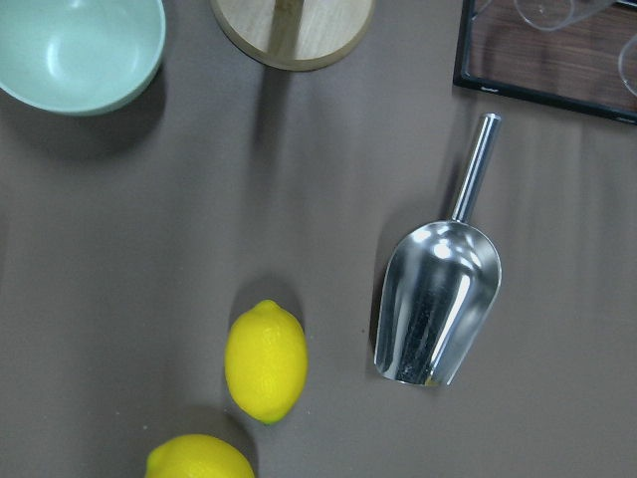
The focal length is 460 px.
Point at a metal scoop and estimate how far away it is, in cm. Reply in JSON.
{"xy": [443, 274], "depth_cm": 39.2}
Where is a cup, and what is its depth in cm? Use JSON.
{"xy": [549, 15], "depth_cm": 44.8}
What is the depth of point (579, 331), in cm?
43.8
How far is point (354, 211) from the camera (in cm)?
41.4
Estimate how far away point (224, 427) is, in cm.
38.3
